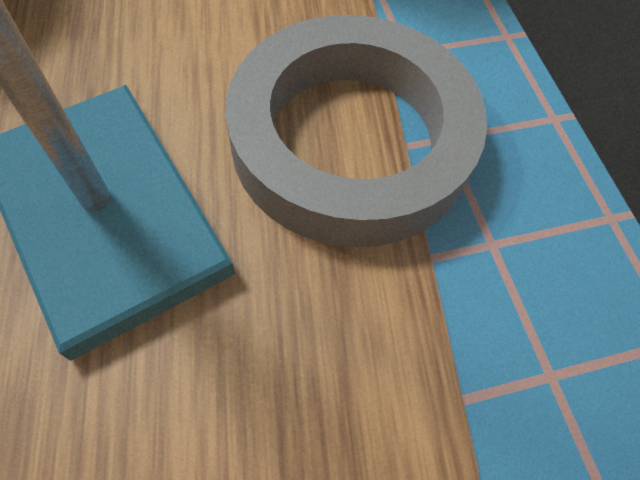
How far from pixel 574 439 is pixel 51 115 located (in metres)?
0.212

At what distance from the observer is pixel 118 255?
20.4 centimetres

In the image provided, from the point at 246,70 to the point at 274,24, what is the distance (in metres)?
0.063

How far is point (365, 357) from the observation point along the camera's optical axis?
8.12 inches

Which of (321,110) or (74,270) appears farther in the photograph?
(321,110)

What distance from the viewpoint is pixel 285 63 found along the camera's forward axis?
24.2 cm

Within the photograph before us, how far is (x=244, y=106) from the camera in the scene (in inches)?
9.02

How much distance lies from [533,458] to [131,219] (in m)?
0.176

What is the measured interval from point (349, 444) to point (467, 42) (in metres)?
0.216

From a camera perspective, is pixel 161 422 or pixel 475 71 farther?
pixel 475 71

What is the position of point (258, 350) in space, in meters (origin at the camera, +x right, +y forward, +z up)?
(-0.024, 0.205, -0.043)

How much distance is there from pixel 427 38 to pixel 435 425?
0.174 meters

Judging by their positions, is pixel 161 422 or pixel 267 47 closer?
pixel 161 422

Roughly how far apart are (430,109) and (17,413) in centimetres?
21.1

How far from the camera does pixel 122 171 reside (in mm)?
222

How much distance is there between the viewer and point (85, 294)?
0.197 metres

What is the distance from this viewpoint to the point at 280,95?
0.250 metres

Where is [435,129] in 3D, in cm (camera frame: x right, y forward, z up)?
(5.3, 24.7, 5.1)

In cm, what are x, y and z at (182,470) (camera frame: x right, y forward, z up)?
(-4.8, 18.5, -8.0)

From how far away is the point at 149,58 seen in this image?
0.889 feet

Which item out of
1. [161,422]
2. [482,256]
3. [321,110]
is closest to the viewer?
[161,422]

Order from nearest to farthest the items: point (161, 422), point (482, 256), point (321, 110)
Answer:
point (161, 422) < point (482, 256) < point (321, 110)

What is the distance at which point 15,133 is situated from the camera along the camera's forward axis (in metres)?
0.228
